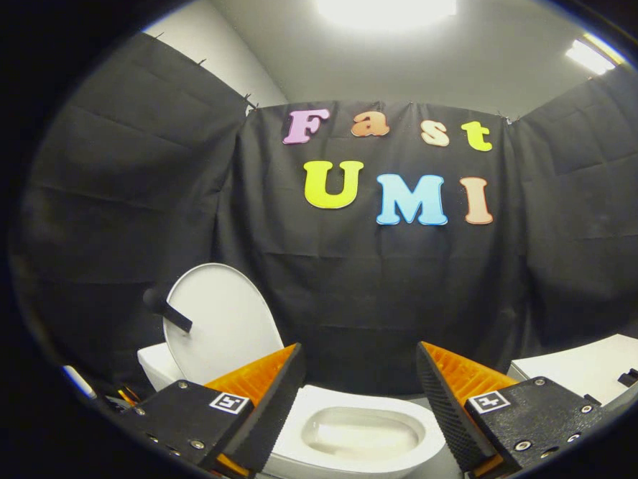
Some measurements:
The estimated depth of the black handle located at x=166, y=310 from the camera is 12.3 in.
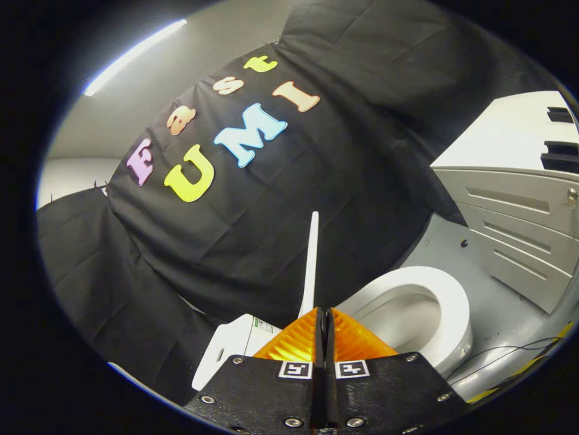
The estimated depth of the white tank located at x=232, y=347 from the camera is 15.4 in.
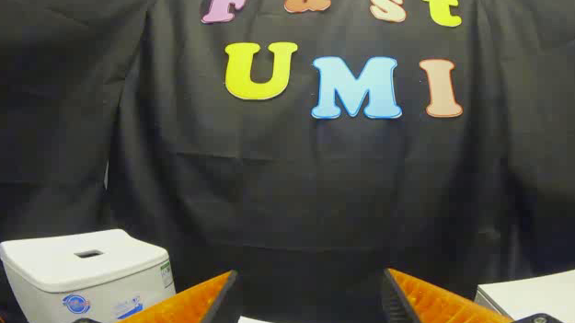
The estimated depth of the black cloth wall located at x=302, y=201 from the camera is 46.3 in.
